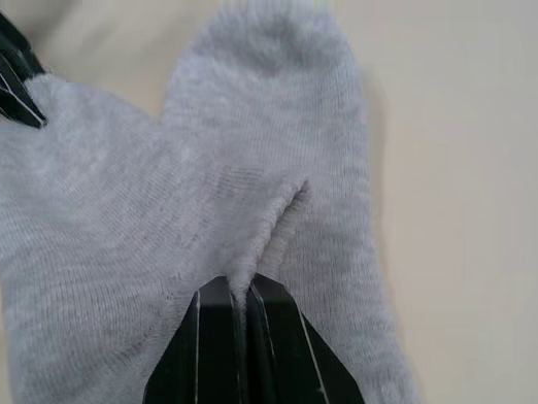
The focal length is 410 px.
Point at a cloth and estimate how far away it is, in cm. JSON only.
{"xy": [105, 211], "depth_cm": 13.0}
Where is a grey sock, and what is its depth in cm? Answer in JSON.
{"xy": [266, 85], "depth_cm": 14.4}
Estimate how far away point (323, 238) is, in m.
0.105
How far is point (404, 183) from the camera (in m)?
0.120
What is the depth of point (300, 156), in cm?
12.3
